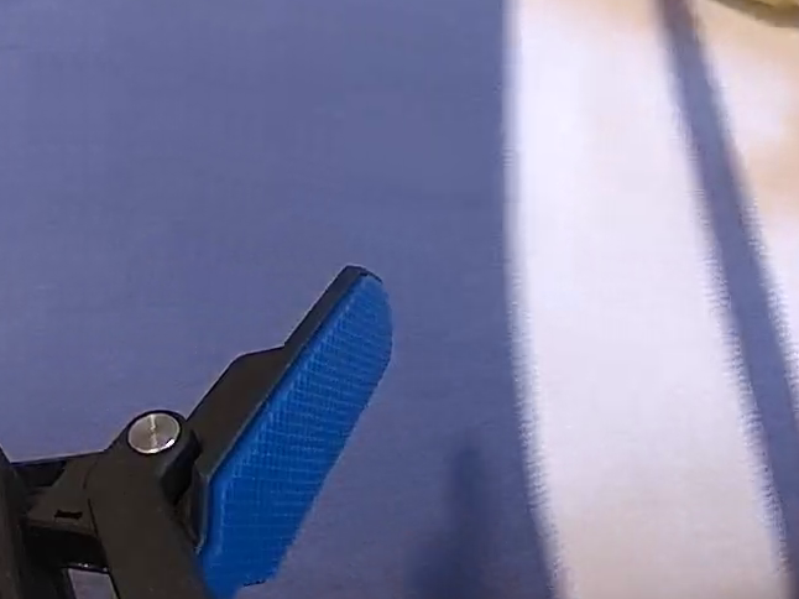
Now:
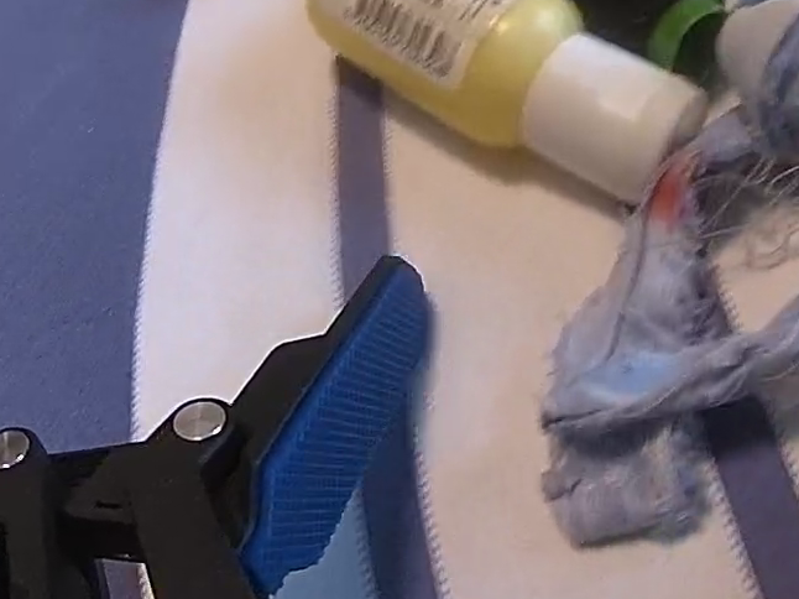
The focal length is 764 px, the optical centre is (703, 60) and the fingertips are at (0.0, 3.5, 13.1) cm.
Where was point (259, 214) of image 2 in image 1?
[606, 45]
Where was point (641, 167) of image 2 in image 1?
out of view
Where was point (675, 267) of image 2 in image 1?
out of view
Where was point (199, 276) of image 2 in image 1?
[565, 79]
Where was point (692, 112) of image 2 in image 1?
out of view
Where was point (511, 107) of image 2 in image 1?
out of view
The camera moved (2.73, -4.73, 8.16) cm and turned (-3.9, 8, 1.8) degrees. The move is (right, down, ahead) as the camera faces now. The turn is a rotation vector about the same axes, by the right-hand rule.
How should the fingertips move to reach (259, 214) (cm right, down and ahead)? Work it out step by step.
In image 1: (606, 45)
Lens distortion: too large to triangulate
Depth ≈ 12.5 cm
Right of the camera ≈ -8.4 cm
Down from the camera ≈ 2.9 cm
Offset = (right, down, depth) - fingertips = (-8.4, 2.9, 12.5) - (0.0, 3.5, 13.1) = (-8.4, -0.6, -0.6) cm
Is that point where the fingertips would close? no
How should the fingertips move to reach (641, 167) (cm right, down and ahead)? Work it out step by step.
In image 1: out of view, so can't triangulate
Depth ≈ 12.5 cm
Right of the camera = (x - centre x) × depth / focal length = (641 - 703) × 12.5 / 764 = -1.0 cm
Down from the camera = (y - centre y) × depth / focal length = (167 - 60) × 12.5 / 764 = 1.8 cm
Offset = (right, down, depth) - fingertips = (-1.0, 1.8, 12.5) - (0.0, 3.5, 13.1) = (-1.0, -1.7, -0.6) cm
Is that point where the fingertips would close? maybe
